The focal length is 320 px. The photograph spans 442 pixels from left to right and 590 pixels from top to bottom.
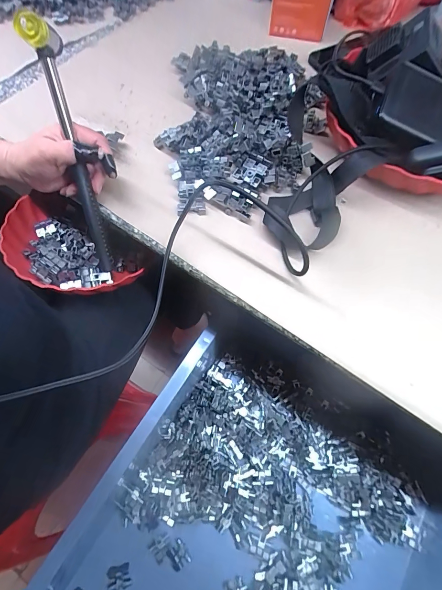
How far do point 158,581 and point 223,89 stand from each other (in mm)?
695

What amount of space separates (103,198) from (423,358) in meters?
0.385

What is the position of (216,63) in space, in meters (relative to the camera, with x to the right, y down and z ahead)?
(-0.008, -0.360, 0.482)

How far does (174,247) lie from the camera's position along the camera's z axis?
36.2 centimetres

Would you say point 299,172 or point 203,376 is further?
point 203,376

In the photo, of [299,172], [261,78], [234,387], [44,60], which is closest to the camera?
[44,60]

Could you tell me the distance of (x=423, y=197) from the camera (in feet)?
1.224

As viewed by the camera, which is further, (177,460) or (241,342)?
(241,342)

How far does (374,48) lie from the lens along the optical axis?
1.310 ft

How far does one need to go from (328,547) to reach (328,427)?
0.506 feet

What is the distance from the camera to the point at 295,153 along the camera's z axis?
0.373m

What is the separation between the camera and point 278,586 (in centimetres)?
43.6

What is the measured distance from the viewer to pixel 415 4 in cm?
54.1

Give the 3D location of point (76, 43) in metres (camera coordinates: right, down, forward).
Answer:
(-0.260, -0.451, 0.548)

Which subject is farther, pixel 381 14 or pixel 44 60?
pixel 381 14

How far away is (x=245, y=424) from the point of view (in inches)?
20.24

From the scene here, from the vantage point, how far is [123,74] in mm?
504

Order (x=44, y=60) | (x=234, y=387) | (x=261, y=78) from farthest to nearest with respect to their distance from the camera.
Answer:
(x=234, y=387) > (x=261, y=78) > (x=44, y=60)

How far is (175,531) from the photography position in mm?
468

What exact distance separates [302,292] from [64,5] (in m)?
0.701

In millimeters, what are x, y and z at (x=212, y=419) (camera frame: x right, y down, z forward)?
(-14, 195, 508)

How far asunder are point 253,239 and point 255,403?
300 millimetres

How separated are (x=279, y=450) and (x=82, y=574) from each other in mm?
324
